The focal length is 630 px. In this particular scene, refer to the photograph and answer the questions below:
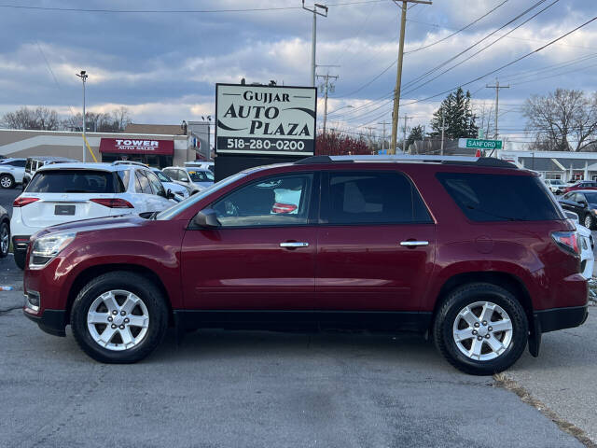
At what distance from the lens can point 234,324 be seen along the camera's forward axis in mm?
5598

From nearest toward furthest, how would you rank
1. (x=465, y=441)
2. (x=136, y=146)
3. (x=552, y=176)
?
(x=465, y=441), (x=136, y=146), (x=552, y=176)

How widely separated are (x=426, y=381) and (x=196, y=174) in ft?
81.9

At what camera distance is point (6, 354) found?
227 inches

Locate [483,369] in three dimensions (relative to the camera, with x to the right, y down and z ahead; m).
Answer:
(1.62, 1.27, 5.47)

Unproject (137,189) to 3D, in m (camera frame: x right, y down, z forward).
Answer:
(-2.53, -0.53, 9.84)

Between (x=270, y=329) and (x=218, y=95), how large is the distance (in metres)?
10.1

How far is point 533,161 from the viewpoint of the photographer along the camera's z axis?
68000 millimetres

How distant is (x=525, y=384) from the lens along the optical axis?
17.4 ft

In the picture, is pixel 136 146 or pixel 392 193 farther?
pixel 136 146

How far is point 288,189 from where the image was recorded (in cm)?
571

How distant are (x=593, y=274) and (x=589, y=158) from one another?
66.7 metres

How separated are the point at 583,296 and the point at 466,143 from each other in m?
26.3

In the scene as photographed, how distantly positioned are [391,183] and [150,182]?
622cm

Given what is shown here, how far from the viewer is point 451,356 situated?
18.0 feet

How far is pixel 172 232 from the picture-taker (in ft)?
18.1

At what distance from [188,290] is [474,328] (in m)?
2.54

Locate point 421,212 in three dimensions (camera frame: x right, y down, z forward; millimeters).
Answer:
(1102, -105, 5629)

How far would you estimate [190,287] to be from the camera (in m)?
5.49

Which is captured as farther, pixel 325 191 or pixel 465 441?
pixel 325 191

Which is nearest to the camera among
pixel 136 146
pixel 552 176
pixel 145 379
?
pixel 145 379

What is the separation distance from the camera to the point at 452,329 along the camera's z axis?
550 cm

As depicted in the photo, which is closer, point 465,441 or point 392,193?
point 465,441
